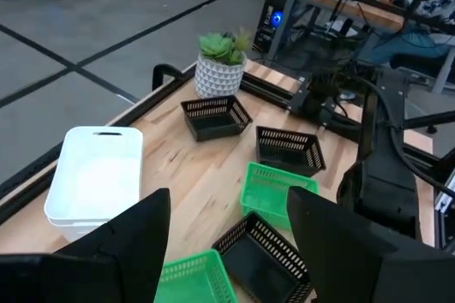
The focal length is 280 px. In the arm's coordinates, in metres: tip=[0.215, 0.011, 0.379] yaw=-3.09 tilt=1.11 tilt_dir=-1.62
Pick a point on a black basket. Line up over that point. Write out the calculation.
Black basket: pixel (264, 264)
Going straight down, the gripper lands: below the image
Offset right in the image: about 0.176 m
Offset up in the image: about 0.135 m
Image right, in the arm's axes = (cos(yaw), sin(yaw)) = (cos(-3.09), sin(-3.09)) = (-0.999, -0.052)
Image up, in the arm's axes = (-sin(yaw), cos(yaw)) = (0.052, -0.999)
Move = offset right * image right + offset up * image up = 0.176 * (-0.999, -0.052) + 0.135 * (0.052, -0.999) = (-0.169, -0.144) m
New position = tip + move = (0.215, 0.011) + (-0.169, -0.144) = (0.046, -0.133) m
Length of the move = sqrt((-0.169)^2 + (-0.144)^2) = 0.222 m
Lined up before moving (within 0.02 m)? 0.222 >= 0.02, so no
